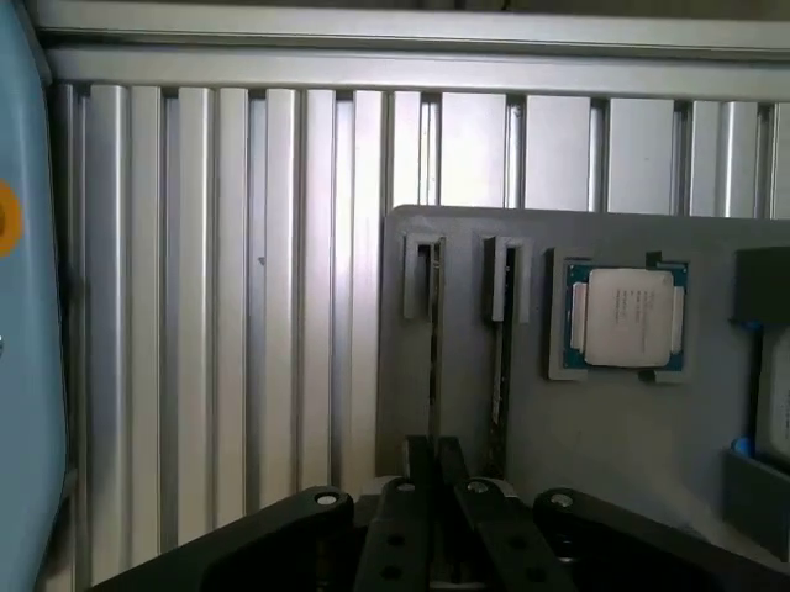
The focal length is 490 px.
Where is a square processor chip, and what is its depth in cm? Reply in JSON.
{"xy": [623, 311], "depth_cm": 20.7}
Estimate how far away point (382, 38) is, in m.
0.222
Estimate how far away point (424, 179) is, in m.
0.227
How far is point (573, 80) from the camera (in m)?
0.226
